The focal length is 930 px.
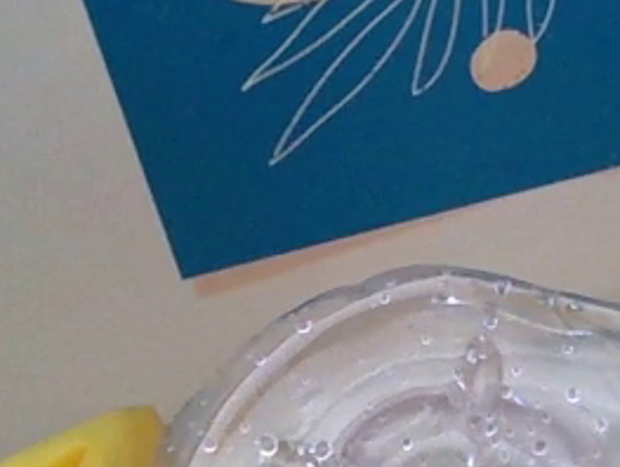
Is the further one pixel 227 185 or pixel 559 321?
pixel 227 185

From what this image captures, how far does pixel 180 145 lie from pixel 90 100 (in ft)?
0.157

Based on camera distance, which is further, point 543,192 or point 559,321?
point 543,192

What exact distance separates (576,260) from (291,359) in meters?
0.503

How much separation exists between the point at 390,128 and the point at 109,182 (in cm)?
14.2

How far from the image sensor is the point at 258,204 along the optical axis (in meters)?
0.495

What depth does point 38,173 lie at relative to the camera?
46.4cm

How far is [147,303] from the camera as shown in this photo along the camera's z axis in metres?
0.524

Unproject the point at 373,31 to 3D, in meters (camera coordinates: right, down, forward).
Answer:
(0.031, -0.098, 0.443)

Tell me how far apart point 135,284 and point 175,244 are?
0.106ft

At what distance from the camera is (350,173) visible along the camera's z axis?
493 millimetres

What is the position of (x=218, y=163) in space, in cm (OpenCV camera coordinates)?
(-4.5, -3.6, 47.6)

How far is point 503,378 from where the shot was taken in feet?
0.260

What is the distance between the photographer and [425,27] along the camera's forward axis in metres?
0.445

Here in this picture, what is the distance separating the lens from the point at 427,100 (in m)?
0.472

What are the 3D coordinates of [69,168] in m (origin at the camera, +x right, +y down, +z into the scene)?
(-0.114, -0.032, 0.464)

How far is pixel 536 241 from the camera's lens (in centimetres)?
54.5

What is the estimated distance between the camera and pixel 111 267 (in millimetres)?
505

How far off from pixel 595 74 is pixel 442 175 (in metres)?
0.099
